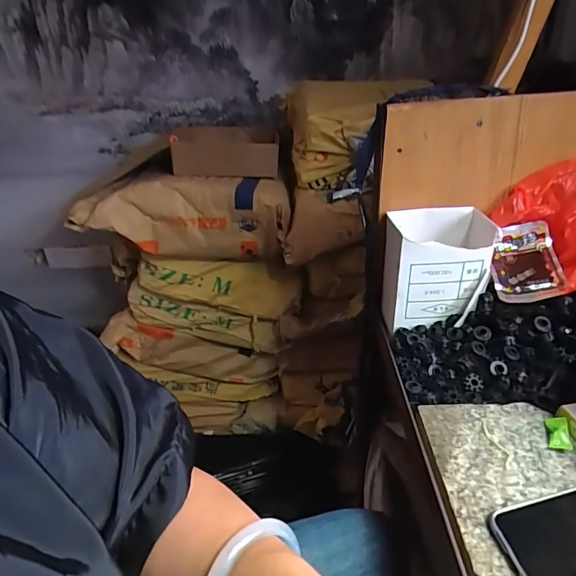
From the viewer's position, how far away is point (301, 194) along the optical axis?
108.2cm

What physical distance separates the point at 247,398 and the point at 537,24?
119.2 cm

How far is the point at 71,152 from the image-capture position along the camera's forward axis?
1.510 metres

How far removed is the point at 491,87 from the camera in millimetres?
499

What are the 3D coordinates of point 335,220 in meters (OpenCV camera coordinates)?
(0.119, -0.168, 1.022)

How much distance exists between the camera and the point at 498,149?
1.735ft

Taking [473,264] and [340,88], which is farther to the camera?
[340,88]

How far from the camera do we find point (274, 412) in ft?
4.442

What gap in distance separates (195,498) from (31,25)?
160.5 cm

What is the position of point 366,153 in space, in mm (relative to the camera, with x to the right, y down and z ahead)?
(102, -176, 538)

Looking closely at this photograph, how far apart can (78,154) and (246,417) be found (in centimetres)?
112.5

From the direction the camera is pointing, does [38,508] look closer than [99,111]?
Yes

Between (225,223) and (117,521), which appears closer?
(117,521)

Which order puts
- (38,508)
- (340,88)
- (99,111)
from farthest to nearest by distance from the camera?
1. (99,111)
2. (340,88)
3. (38,508)

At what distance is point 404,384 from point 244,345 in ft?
2.578

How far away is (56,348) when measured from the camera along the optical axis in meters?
0.269

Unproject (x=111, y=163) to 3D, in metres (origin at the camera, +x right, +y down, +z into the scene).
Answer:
(-0.653, -0.461, 1.523)

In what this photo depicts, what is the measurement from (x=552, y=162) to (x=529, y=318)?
8.68 inches

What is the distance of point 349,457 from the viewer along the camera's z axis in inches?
49.55

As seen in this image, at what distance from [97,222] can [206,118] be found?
2.032 ft

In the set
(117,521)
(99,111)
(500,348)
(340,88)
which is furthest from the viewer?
(99,111)

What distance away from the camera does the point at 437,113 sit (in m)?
0.485

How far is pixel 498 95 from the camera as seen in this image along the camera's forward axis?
1.643 feet
